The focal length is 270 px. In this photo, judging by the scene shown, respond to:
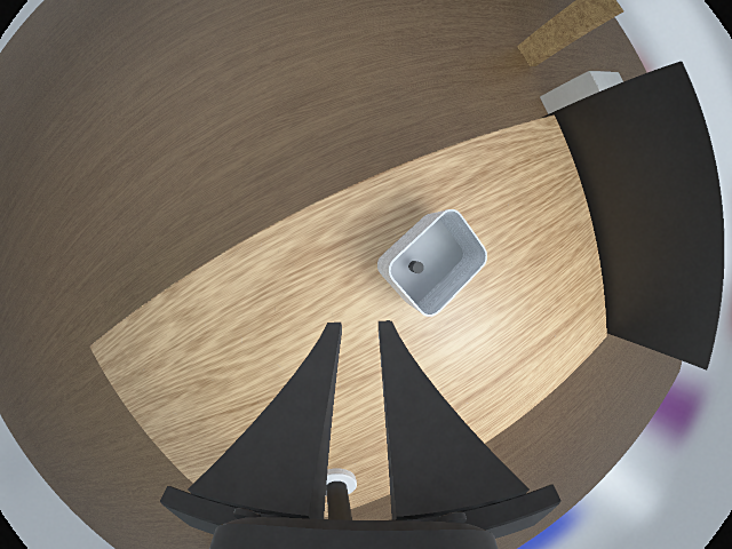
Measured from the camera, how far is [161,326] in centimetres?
38.2

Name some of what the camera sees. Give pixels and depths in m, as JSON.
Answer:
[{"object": "bin", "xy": [440, 259], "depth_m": 0.449}, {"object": "cap", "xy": [415, 267], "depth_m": 0.420}]

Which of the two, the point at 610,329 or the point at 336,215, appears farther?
the point at 610,329

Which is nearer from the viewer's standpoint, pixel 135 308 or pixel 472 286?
pixel 472 286

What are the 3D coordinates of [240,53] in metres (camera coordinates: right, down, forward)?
(-0.574, -1.015, 0.854)

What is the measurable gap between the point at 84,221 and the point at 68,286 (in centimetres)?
38.1

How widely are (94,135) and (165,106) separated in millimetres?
493

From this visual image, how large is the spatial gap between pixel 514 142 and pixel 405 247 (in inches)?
13.93

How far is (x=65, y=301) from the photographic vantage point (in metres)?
0.815

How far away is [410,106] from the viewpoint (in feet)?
3.349

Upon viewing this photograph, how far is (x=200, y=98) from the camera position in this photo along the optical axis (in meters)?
0.858

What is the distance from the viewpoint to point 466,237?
15.99 inches

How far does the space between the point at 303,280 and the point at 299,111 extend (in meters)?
0.879

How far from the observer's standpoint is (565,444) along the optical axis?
1.557 meters

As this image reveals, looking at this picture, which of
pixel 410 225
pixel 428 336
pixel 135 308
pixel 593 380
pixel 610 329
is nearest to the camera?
pixel 410 225

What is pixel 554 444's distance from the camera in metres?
1.511

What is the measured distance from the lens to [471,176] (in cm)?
44.4

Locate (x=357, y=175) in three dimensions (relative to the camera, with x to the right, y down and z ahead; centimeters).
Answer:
(-3.4, -39.2, 102.5)
